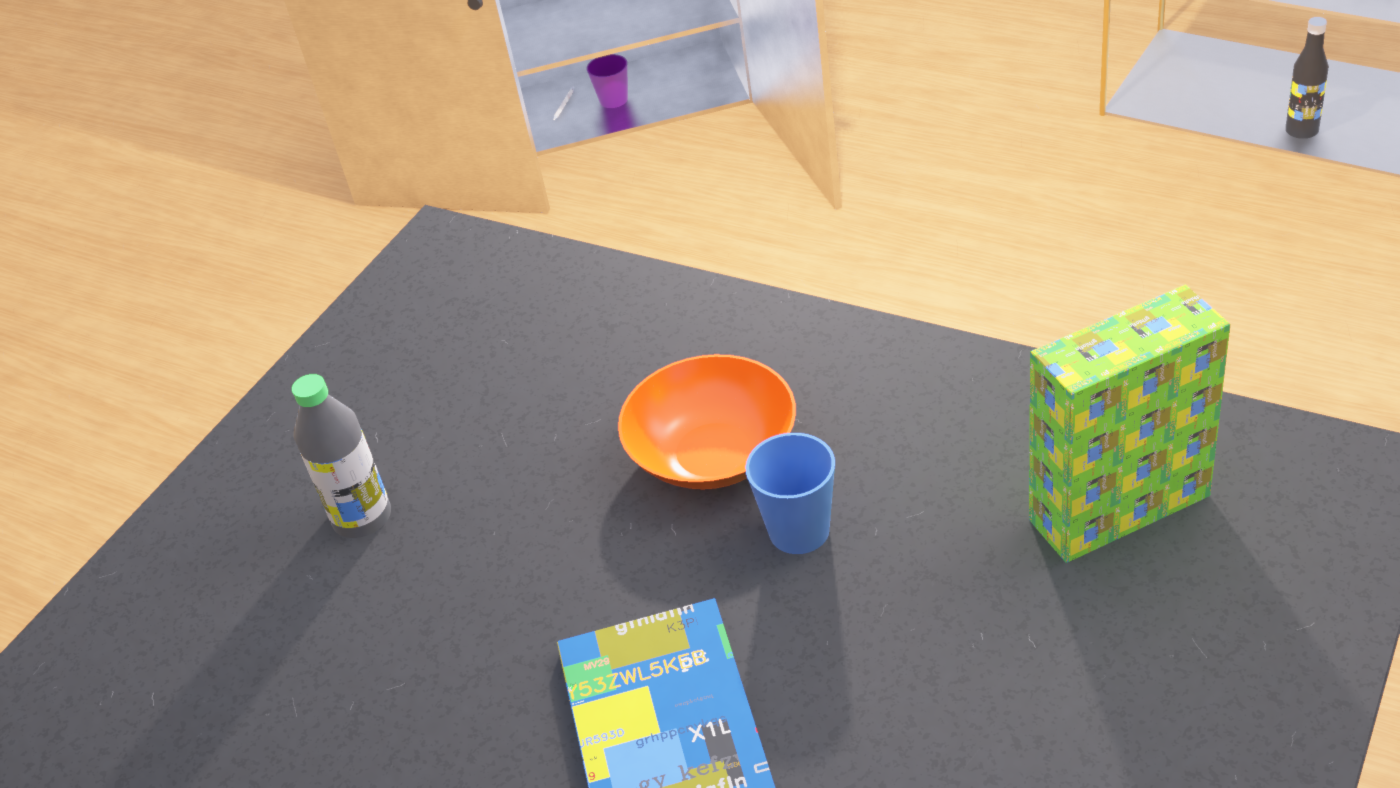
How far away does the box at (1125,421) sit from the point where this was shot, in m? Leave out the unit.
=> 1.38
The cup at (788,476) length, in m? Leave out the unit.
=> 0.11
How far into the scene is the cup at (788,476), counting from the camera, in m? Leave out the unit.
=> 1.54
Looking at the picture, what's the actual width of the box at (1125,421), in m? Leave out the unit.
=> 0.18
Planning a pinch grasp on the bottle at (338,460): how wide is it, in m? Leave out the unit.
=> 0.06
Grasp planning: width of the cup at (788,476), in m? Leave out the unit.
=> 0.07
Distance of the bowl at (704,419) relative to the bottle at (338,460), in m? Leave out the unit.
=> 0.36
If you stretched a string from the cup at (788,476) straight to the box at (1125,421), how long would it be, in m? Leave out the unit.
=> 0.32
